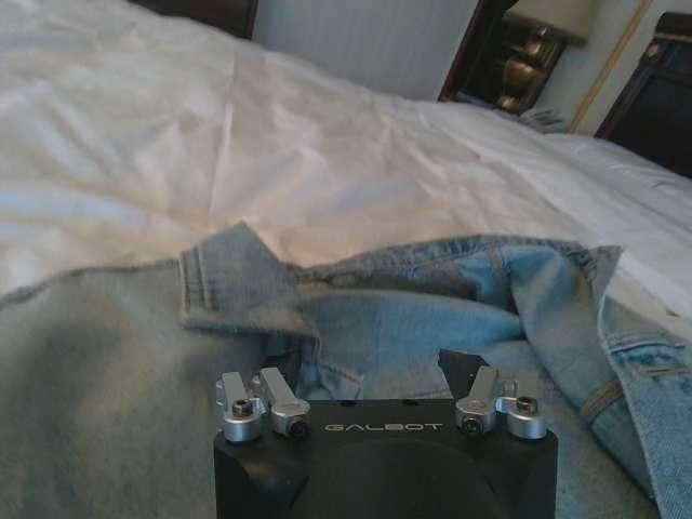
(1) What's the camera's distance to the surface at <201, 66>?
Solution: approx. 79.2 centimeters
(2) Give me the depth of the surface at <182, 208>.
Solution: approx. 40.6 centimeters
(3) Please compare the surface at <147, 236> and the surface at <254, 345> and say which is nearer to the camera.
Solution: the surface at <254, 345>
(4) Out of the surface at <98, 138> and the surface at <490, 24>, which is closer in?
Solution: the surface at <98, 138>
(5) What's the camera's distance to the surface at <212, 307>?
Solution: approx. 22.3 centimeters
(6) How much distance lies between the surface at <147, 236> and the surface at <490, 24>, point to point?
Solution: approx. 351.3 centimeters
